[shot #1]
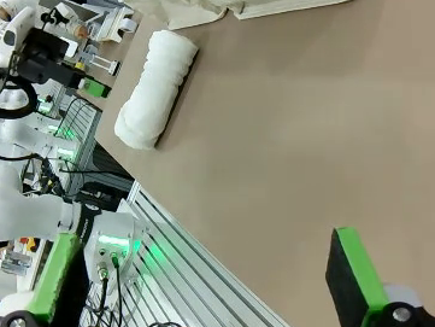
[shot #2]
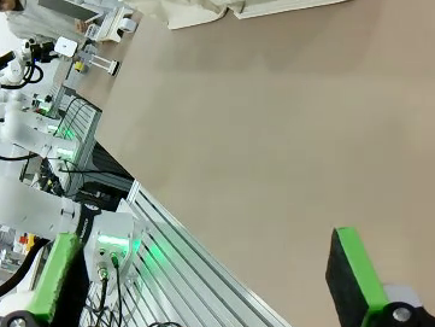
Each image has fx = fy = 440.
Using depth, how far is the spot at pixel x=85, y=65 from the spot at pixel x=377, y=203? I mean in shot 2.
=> Just about 2.495 metres.
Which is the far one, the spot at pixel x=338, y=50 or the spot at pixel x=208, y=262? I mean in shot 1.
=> Farther: the spot at pixel x=208, y=262
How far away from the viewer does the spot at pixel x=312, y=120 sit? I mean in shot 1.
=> The camera is 0.437 metres from the spot at pixel x=312, y=120.
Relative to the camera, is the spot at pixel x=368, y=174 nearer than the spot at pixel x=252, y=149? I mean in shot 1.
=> Yes
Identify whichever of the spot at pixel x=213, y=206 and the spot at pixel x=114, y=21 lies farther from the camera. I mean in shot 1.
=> The farther one is the spot at pixel x=114, y=21.
